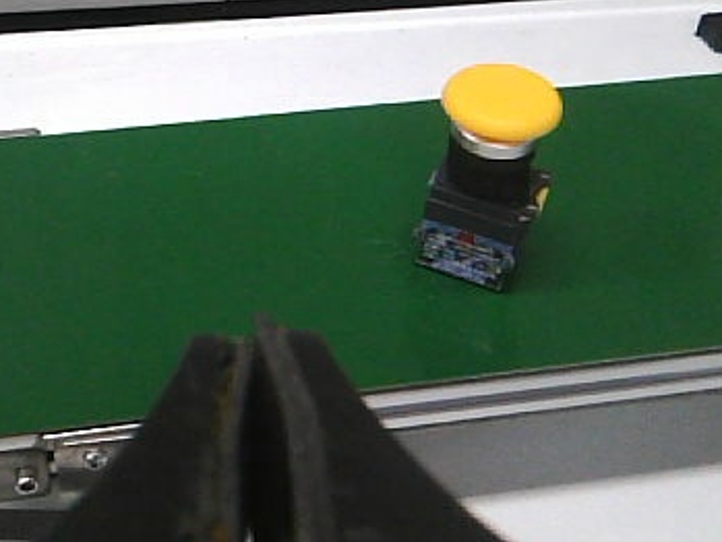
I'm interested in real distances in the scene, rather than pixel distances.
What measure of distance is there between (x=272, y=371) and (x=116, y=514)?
0.032 meters

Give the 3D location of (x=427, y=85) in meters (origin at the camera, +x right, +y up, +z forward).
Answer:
(0.038, 0.104, 0.572)

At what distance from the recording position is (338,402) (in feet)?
0.327

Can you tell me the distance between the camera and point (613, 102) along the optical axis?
0.461m

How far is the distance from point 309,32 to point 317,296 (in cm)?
28.0

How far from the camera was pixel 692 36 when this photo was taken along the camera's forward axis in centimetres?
62.7

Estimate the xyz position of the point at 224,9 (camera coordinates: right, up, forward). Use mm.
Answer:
(-84, 163, 618)

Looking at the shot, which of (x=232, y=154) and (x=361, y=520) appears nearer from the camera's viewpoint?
(x=361, y=520)

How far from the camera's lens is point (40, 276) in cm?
36.1

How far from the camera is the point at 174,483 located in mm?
83

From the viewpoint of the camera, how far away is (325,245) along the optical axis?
1.262 feet

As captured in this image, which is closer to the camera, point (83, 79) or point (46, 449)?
point (46, 449)

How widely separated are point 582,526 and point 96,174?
0.745 ft

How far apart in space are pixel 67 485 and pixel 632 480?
0.214m

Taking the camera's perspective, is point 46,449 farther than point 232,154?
No

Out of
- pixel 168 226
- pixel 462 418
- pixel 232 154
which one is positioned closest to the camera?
pixel 462 418

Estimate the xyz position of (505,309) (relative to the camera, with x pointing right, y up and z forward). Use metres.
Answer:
(0.051, -0.013, 0.371)

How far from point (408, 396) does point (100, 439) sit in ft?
0.331

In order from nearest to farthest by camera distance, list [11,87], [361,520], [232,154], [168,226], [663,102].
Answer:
[361,520], [168,226], [232,154], [663,102], [11,87]

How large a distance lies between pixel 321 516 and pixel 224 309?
28.3 cm

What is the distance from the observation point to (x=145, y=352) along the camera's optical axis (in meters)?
0.341

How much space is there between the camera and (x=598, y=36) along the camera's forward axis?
61.9cm

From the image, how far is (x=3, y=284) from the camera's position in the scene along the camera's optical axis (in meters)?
0.356
